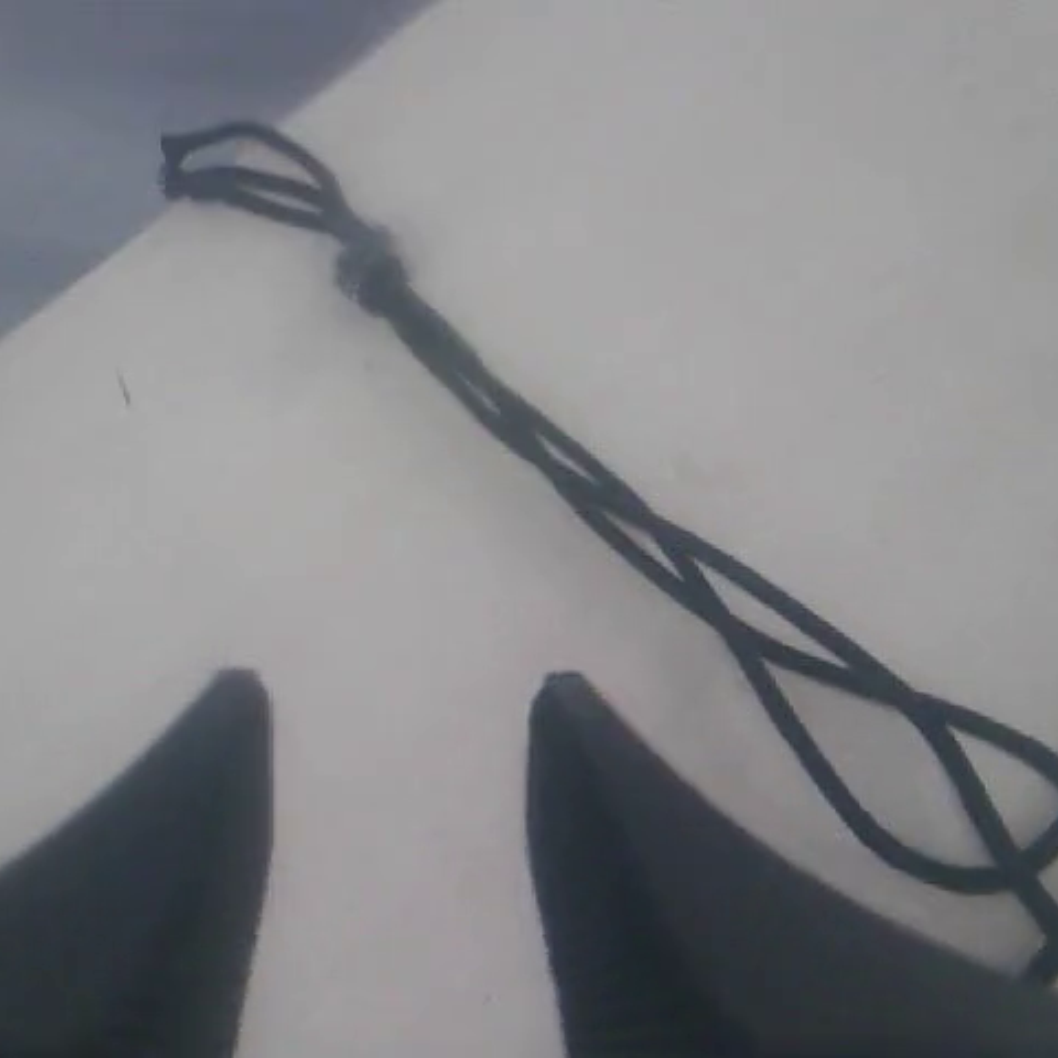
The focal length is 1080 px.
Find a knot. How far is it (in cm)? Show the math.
Location: (371, 270)
Opposite edges: (345, 292), (393, 244)
Size in the image = √((393 - 345)² + (292 - 244)²) = 68 px
Physical size ≈ 3.0 cm
Distance = focal length × physical size / size in the image = 1080 × 3.0 / 68 = 47.6 cm
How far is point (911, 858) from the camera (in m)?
0.309
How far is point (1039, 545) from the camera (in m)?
0.341
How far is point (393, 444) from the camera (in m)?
0.444
